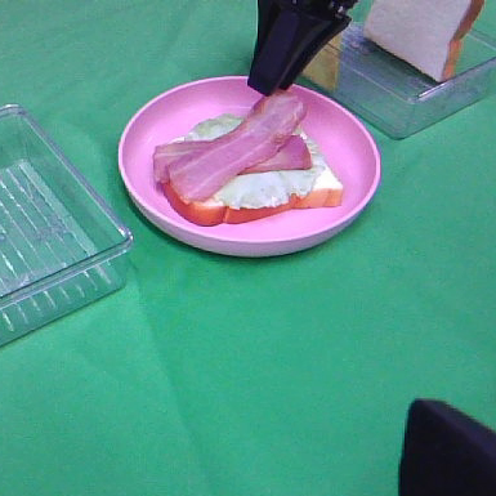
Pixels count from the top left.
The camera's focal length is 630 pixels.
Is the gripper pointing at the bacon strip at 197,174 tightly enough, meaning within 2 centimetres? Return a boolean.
false
